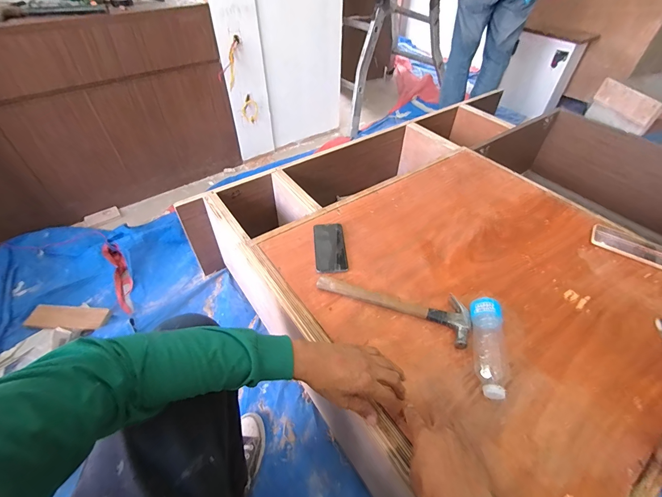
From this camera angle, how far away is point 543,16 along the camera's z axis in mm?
1824

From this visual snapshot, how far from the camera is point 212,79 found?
1.26 m

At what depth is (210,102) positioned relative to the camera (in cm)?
131.6

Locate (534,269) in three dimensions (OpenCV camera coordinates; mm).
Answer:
(474, 49, 737)

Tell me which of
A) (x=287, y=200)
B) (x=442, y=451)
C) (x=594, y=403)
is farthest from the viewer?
(x=287, y=200)

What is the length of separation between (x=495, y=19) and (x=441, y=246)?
1265 millimetres

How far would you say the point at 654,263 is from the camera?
740 mm

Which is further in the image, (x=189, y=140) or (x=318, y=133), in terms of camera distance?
(x=318, y=133)

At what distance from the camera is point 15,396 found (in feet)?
0.90

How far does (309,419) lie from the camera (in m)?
0.81

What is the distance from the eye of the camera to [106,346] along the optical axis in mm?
382

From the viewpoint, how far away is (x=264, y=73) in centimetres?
141.8

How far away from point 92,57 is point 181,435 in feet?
3.95

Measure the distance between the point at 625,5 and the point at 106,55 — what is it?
7.697 ft

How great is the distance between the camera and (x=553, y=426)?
19.83 inches

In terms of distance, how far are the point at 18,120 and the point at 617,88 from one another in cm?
213.2

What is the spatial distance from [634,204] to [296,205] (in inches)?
56.50

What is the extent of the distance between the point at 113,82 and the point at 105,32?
149mm

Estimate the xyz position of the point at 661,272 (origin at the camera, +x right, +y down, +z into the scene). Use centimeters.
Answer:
(75.5, 5.5, 72.3)

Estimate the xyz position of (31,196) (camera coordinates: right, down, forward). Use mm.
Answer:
(-1109, -192, 1170)

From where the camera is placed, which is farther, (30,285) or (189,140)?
(189,140)

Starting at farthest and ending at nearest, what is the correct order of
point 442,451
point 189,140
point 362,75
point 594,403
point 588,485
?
point 362,75
point 189,140
point 594,403
point 588,485
point 442,451

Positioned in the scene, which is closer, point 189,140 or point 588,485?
point 588,485
